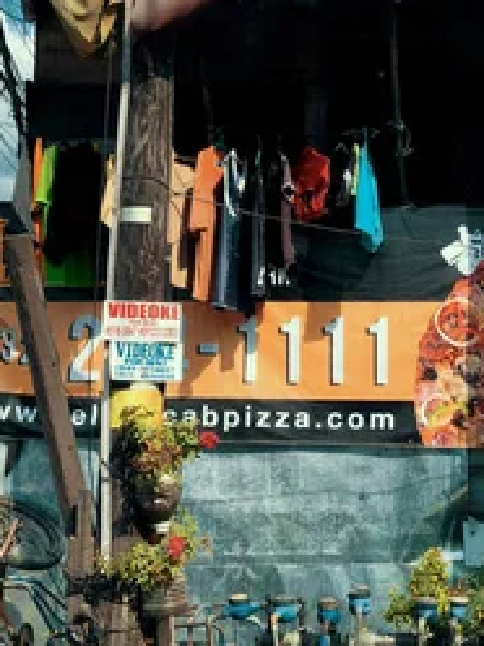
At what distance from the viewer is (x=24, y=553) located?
9557mm

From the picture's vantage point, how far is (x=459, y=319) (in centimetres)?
911

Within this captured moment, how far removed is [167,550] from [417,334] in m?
2.98

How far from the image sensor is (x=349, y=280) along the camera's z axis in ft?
30.6

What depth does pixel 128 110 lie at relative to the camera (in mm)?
7541

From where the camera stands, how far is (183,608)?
291 inches

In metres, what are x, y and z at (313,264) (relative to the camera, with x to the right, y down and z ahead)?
(0.59, -0.48, 9.39)

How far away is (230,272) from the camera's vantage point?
9.12m

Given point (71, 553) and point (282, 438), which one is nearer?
point (71, 553)

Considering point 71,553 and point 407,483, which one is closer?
point 71,553

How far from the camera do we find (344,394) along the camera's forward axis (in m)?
9.23

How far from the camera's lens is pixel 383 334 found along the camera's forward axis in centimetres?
920

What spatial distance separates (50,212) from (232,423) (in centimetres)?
234

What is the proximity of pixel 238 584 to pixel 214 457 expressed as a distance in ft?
3.33

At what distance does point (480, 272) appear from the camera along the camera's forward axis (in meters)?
9.09

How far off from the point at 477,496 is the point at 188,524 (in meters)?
2.45

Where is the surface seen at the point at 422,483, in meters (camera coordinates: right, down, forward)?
(1.42, 1.25, 9.07)

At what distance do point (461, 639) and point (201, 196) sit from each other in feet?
12.4

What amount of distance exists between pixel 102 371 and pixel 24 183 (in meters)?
2.41

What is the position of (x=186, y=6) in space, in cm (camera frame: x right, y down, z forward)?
(-36, -203, 743)

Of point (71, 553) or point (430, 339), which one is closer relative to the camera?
point (71, 553)
